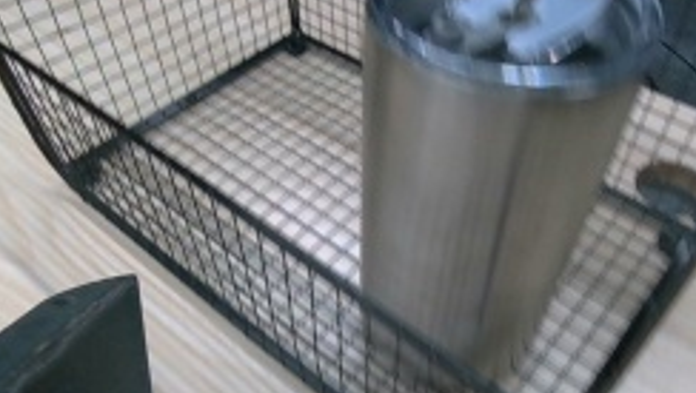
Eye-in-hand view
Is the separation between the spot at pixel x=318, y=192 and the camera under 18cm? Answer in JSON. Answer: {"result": false}
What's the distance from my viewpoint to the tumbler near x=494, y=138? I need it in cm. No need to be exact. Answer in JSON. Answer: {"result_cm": 17}
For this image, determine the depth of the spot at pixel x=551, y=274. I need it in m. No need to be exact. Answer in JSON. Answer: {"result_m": 0.22}
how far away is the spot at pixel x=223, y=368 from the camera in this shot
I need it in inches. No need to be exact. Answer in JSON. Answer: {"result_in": 11}
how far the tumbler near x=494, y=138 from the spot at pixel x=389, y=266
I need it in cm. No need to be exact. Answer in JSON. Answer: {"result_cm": 7}
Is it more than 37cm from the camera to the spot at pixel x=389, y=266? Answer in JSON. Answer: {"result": false}
